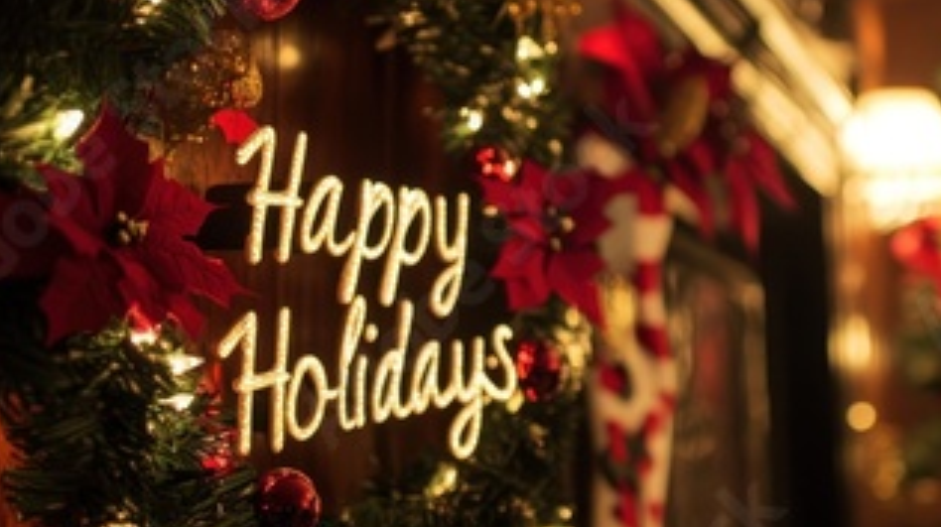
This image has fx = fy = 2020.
Query: What's the minimum gripper opening that fits around the glowing script lettering?
Result: 0.22 m.
Query: What's the overall length of the glowing script lettering?
Result: 0.32 m.
Query: Do you think the red poinsettia petal seen at 7,233 or the glowing script lettering is closer to the camera?
Result: The red poinsettia petal.
